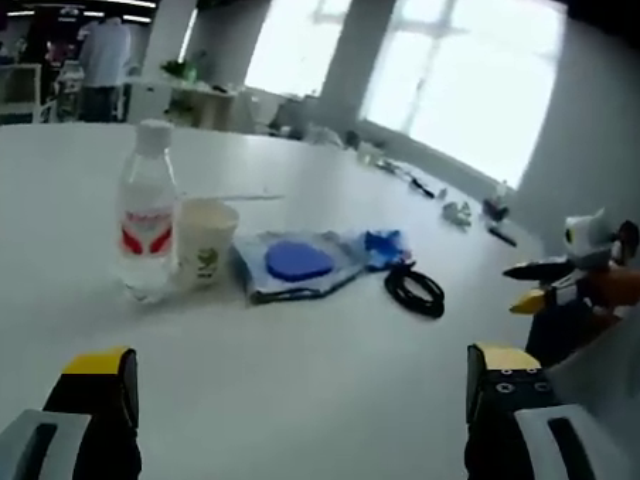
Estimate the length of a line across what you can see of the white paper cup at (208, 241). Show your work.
True size ≈ 10.0 cm
Opposite edges: (208, 198), (208, 285)
Size in the image = 285 − 198 = 87 px
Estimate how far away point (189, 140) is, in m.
0.888
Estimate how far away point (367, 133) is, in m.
2.855
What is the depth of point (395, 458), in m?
0.188
